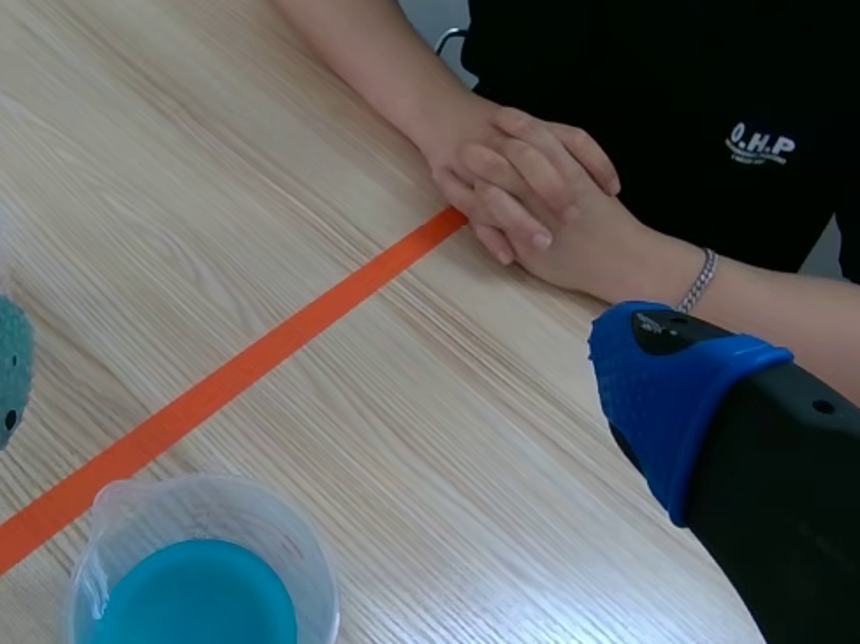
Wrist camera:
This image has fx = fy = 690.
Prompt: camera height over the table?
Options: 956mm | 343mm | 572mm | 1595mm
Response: 343mm

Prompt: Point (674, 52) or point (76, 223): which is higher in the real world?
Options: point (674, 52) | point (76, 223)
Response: point (674, 52)

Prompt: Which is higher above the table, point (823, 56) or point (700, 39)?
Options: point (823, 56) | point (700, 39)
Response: point (823, 56)

